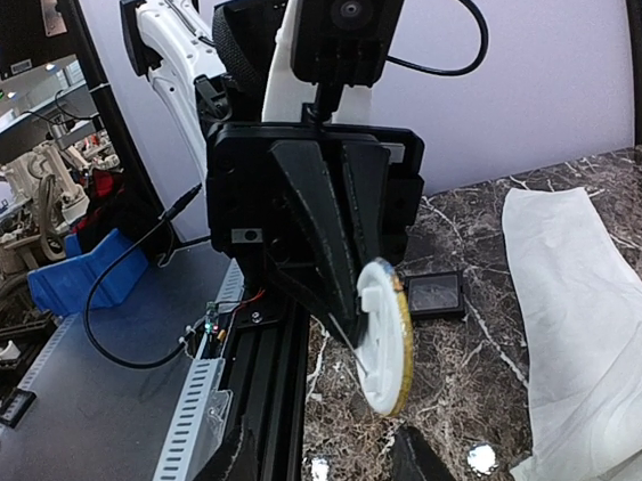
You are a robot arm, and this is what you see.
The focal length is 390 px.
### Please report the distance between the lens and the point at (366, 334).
4 inches.

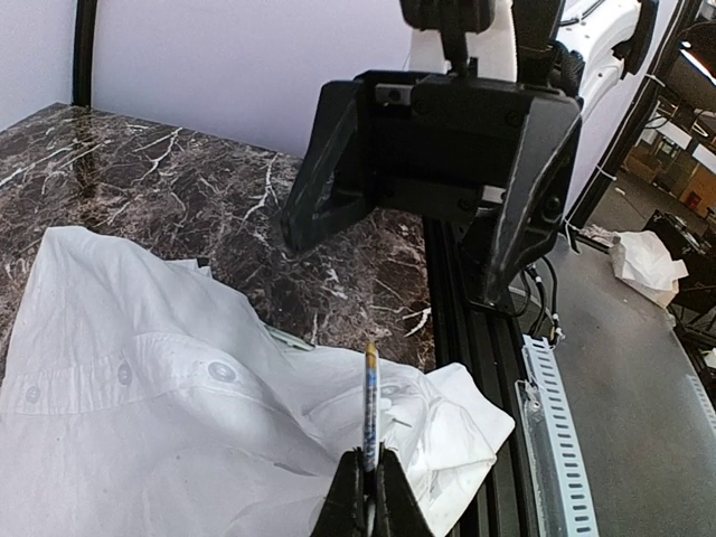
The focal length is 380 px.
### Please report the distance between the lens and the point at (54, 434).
7 inches.

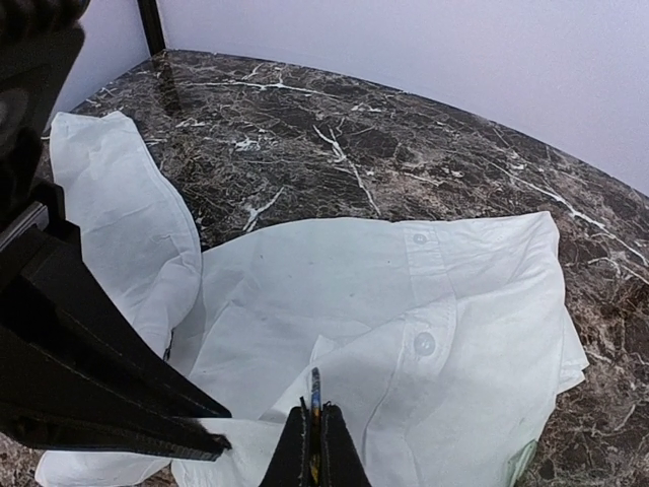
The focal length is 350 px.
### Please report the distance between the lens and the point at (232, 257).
12 inches.

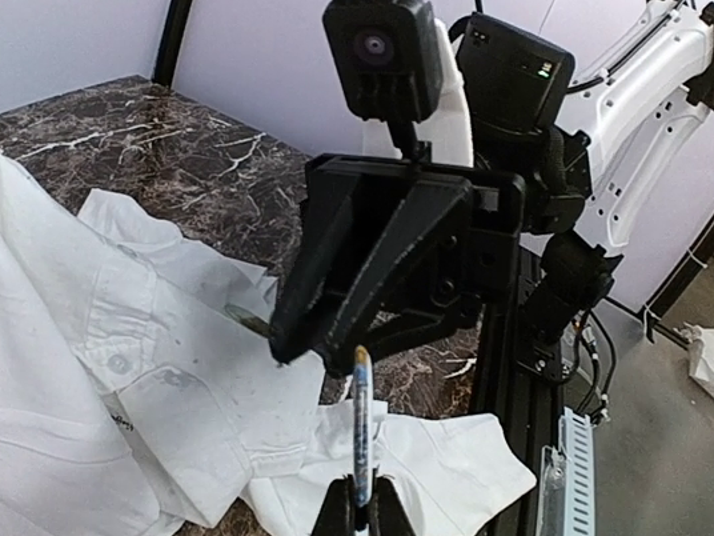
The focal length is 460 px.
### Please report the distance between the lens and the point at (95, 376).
8 inches.

